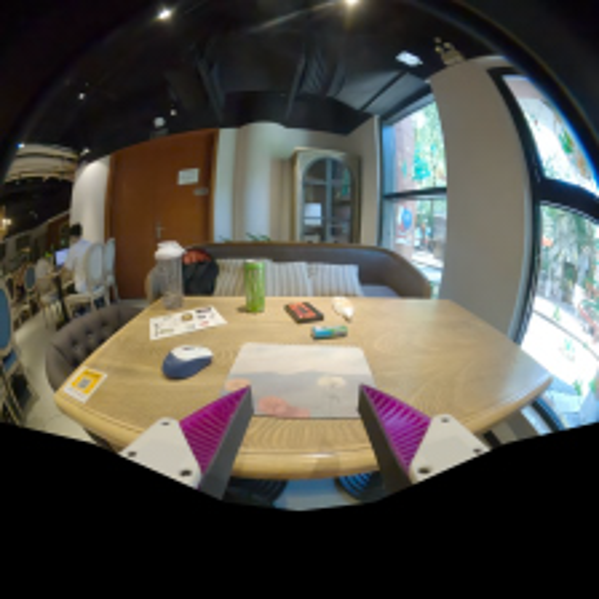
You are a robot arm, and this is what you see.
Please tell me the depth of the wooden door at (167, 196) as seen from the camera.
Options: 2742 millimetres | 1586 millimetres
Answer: 2742 millimetres
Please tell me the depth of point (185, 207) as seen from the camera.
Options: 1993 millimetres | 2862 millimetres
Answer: 2862 millimetres
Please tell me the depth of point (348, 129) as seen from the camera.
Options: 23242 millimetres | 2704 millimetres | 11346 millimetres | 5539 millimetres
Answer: 2704 millimetres
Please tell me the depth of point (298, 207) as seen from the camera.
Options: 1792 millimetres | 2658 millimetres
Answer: 2658 millimetres
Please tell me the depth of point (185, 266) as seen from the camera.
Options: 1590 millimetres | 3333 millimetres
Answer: 1590 millimetres
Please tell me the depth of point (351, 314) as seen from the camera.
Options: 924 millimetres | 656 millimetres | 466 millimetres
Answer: 656 millimetres
